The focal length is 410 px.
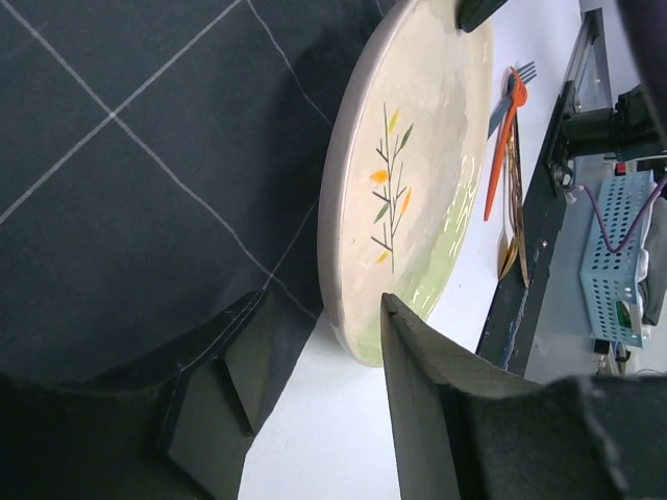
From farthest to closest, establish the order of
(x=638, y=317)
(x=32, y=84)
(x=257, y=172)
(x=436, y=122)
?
(x=638, y=317)
(x=436, y=122)
(x=257, y=172)
(x=32, y=84)

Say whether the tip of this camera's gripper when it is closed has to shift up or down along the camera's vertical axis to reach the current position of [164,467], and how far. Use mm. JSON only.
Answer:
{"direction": "down", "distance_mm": 18}

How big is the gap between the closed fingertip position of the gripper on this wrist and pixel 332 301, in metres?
0.02

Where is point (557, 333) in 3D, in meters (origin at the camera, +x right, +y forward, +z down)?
(0.323, 0.598, 0.118)

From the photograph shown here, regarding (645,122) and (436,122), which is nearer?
(436,122)

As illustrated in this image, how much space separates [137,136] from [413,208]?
14.1cm

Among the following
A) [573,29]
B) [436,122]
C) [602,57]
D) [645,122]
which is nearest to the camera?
[436,122]

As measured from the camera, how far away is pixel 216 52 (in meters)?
0.17

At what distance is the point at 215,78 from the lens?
0.17 m

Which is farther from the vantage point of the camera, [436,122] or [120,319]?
[436,122]

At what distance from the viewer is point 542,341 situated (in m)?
0.54

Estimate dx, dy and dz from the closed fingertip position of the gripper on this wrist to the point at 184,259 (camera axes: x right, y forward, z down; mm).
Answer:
(-57, 15, -14)

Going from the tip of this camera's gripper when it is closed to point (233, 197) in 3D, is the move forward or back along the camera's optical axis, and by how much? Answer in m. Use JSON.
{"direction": "forward", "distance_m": 0.032}

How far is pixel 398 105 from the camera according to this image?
179mm

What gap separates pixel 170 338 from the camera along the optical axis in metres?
0.16

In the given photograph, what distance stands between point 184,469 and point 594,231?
2.705 feet

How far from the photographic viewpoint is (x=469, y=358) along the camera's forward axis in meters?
0.09

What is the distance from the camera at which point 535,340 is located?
0.52 meters

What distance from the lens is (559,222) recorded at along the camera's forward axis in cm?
58.9

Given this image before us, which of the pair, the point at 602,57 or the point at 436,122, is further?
the point at 602,57

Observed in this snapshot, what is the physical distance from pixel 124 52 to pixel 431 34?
0.431 ft

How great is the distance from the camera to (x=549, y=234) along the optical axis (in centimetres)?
55.5

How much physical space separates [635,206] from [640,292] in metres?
0.15

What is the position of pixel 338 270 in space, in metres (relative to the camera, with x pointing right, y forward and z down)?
(0.000, 0.159, 0.006)

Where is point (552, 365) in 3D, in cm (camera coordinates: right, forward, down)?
(31.2, 58.8, 16.1)

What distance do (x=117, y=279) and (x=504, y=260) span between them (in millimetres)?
391

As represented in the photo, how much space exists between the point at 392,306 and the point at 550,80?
570mm
